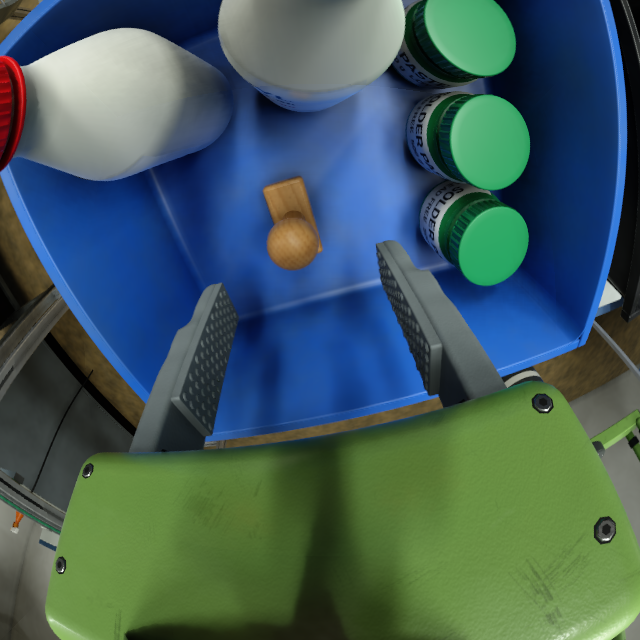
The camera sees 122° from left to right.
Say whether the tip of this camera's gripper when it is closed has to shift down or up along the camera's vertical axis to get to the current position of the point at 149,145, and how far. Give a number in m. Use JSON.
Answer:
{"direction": "up", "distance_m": 0.047}

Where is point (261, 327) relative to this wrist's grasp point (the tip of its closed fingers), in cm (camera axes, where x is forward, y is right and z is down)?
(12.2, -4.4, 2.8)

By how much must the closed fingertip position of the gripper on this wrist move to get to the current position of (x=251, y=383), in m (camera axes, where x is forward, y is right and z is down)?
(0.075, -0.043, 0.069)

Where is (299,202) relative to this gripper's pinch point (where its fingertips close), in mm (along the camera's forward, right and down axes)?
(59, -6, -63)

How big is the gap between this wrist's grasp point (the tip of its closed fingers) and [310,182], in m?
0.107

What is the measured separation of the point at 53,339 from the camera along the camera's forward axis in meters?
1.217

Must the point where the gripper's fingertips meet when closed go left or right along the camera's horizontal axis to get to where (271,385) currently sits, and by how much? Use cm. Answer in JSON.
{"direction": "left", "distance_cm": 2.7}

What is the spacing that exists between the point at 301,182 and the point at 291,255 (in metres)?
0.068

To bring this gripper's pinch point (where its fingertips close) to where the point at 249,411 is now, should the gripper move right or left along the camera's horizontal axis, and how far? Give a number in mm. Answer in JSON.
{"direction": "left", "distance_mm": 41}

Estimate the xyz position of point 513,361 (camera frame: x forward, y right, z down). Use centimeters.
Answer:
(17.2, 13.0, 2.8)

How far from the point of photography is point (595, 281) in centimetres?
13.7

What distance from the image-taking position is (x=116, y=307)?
0.495ft

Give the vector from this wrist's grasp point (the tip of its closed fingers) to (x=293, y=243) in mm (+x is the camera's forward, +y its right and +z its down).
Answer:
(18, -6, -21)

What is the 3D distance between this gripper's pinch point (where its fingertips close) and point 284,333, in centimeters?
11.5

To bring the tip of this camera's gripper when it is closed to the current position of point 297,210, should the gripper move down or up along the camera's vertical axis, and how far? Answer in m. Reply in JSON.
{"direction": "up", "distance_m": 0.058}

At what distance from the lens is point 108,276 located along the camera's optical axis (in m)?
0.147

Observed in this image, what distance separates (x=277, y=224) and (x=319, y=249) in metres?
0.064

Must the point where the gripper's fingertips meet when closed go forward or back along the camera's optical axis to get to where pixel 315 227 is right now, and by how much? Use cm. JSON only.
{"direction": "forward", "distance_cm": 7.3}

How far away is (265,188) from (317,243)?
0.066m

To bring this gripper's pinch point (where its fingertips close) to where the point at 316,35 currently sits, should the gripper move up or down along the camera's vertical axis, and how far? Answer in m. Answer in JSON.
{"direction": "up", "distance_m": 0.053}
